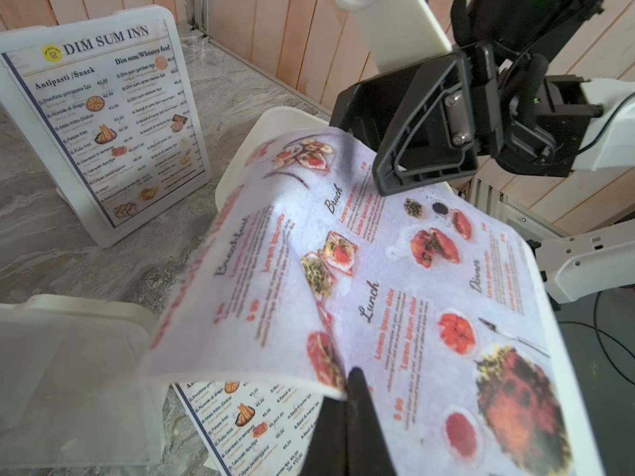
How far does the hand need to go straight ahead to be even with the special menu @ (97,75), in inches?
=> 9.9 inches
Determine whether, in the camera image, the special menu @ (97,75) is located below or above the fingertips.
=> Above
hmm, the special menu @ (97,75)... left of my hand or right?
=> Left
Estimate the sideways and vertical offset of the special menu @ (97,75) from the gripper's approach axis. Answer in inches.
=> 9.3 inches to the left / 2.4 inches up
